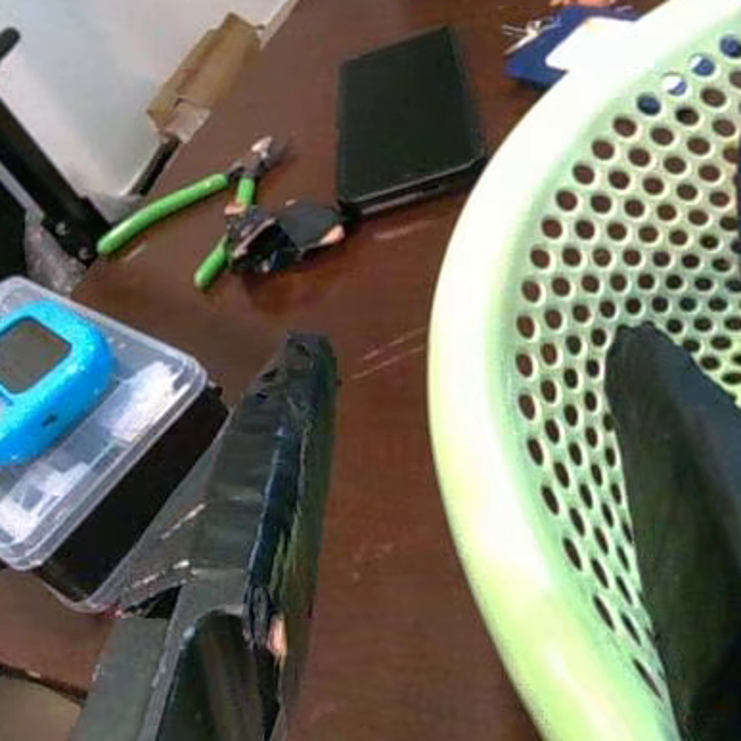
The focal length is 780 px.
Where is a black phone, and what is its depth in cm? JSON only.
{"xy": [408, 117], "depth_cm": 42.0}
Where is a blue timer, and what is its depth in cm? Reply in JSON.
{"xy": [18, 368], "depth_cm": 27.5}
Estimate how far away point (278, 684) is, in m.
0.070
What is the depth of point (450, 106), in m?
0.415
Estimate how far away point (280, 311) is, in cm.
35.6
